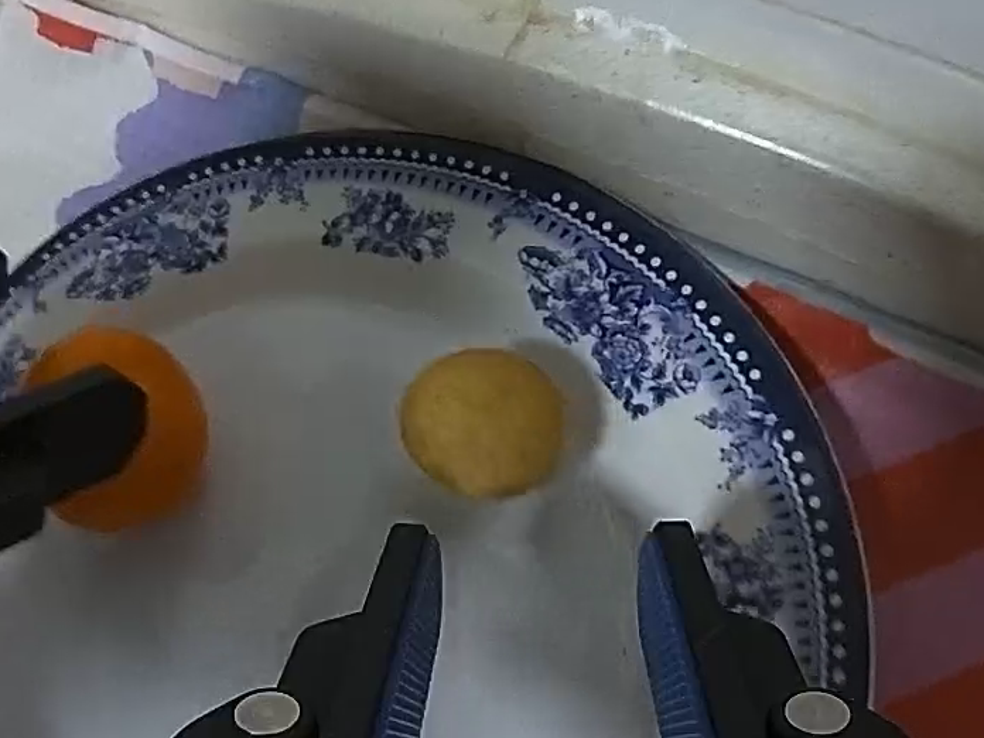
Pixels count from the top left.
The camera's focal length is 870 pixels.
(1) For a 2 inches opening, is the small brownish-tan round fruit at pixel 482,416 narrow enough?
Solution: yes
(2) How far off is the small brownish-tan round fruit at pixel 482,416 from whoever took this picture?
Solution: 5.9 inches
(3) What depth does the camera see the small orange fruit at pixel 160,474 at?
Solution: 5.9 inches
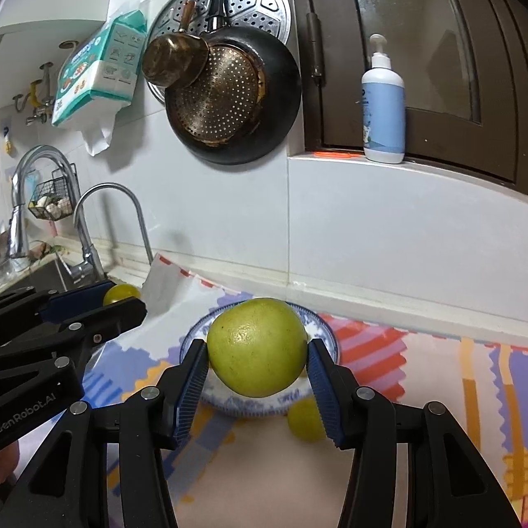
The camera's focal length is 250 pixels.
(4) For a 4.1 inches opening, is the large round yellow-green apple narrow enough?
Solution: yes
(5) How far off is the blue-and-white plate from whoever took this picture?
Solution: 10.8 inches
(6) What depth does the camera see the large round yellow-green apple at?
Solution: 4.0 inches
